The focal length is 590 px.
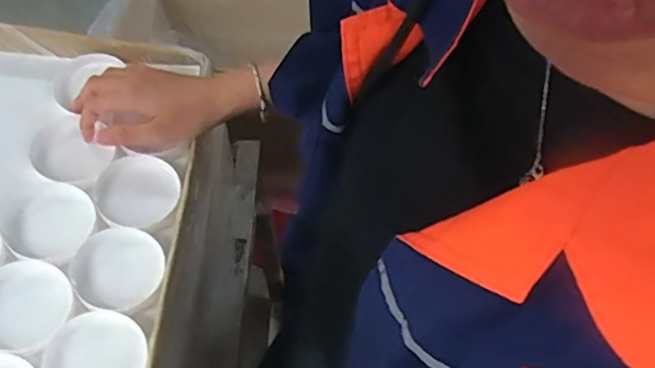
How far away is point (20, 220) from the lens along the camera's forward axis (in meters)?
0.516

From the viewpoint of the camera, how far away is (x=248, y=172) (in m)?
0.773

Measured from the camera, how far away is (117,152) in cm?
55.7

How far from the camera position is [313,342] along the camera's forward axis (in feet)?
1.896

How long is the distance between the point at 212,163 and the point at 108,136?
0.338 ft

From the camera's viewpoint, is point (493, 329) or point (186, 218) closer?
point (493, 329)

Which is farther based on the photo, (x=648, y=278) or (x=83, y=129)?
(x=83, y=129)

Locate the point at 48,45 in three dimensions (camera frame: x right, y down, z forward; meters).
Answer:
(-0.286, -0.142, 0.602)

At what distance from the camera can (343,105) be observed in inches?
13.18

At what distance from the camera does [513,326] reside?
9.54 inches

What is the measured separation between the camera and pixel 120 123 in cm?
56.2

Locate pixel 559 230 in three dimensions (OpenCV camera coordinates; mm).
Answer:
(82, 16, 208)

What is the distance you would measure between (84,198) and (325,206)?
26.7cm

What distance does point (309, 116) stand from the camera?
1.176 ft

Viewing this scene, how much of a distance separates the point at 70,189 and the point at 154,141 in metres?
0.088

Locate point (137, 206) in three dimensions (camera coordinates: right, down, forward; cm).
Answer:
(-18.6, 2.2, 57.0)

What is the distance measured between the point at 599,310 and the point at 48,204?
18.85 inches

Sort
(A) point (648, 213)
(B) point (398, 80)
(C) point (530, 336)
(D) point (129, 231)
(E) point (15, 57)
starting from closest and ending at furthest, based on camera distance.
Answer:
(A) point (648, 213)
(C) point (530, 336)
(B) point (398, 80)
(D) point (129, 231)
(E) point (15, 57)

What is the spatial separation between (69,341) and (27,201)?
14.3 cm

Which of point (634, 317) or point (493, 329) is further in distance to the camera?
point (493, 329)

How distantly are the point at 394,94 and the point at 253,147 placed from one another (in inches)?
19.64

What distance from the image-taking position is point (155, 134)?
1.776 feet

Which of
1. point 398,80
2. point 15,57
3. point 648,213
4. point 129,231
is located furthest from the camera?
point 15,57
